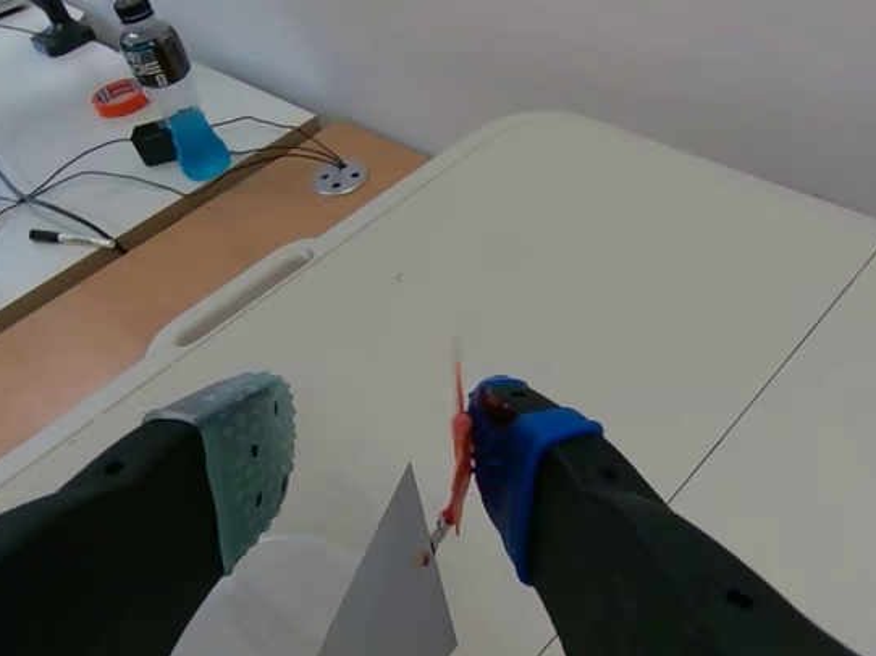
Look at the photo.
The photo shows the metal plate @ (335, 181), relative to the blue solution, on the right.
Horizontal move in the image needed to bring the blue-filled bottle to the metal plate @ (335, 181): right.
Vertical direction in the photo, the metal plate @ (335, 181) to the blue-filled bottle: up.
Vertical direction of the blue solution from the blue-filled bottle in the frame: down
